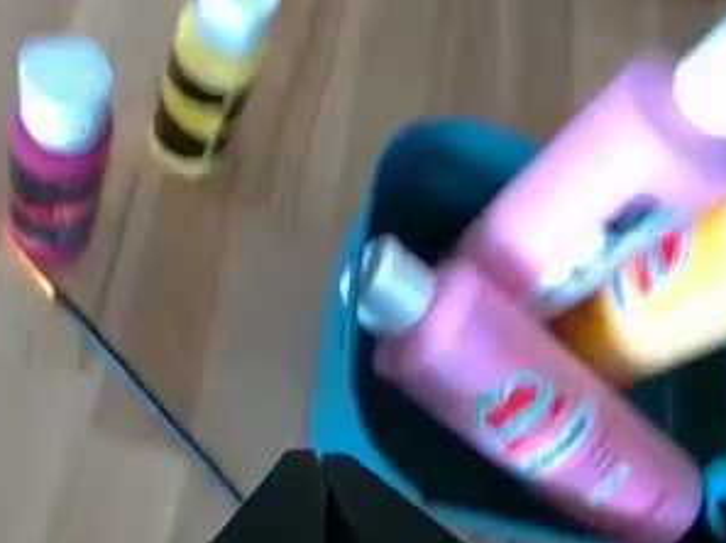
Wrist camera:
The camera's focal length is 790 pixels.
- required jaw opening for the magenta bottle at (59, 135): 3.1 centimeters.
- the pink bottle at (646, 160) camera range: 23.2 centimeters.
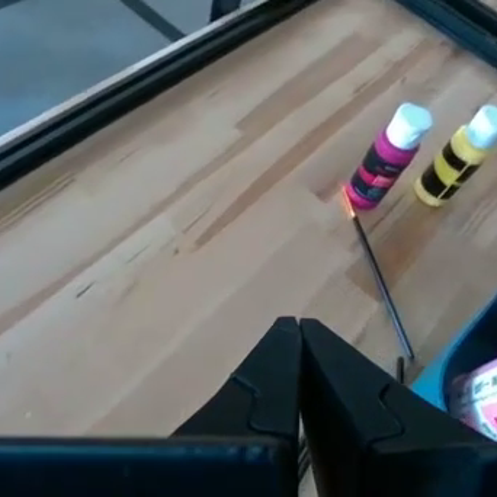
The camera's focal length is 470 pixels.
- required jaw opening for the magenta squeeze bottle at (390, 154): 3.1 centimeters.
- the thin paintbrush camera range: 41.3 centimeters.
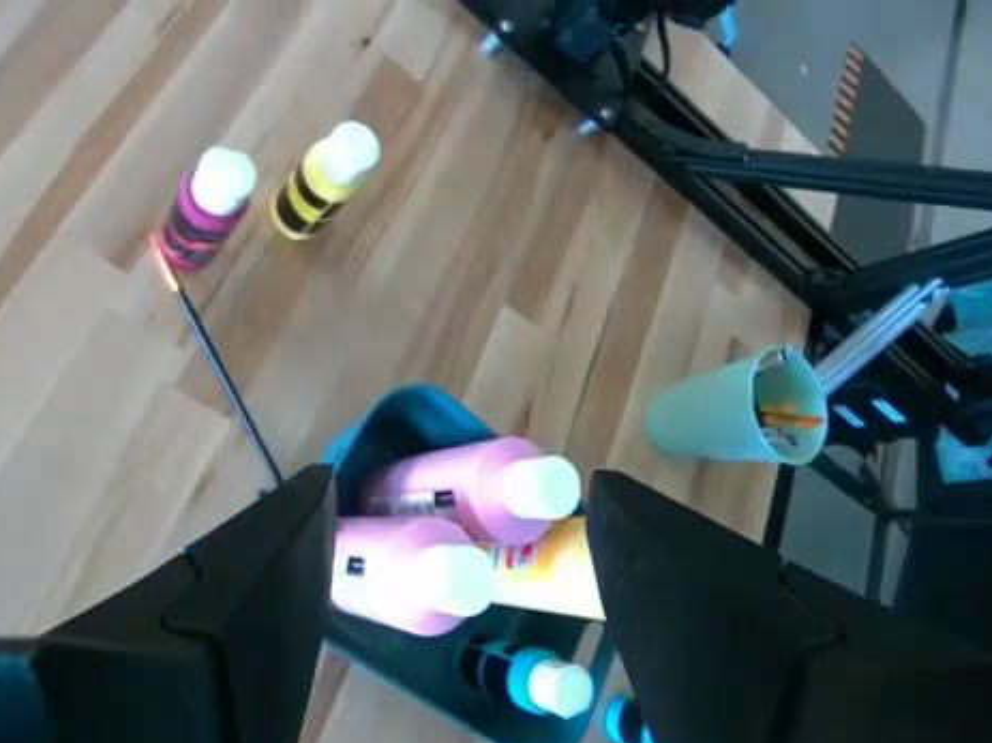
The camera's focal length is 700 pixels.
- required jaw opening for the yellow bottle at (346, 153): 3.1 centimeters.
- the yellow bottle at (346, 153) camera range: 35.7 centimeters.
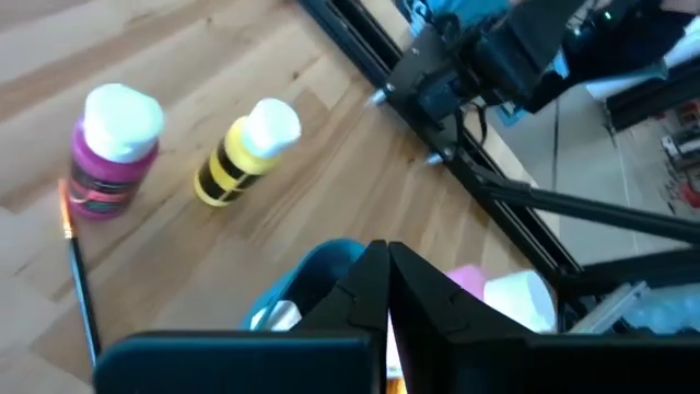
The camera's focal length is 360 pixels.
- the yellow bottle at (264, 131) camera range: 18.8 centimeters.
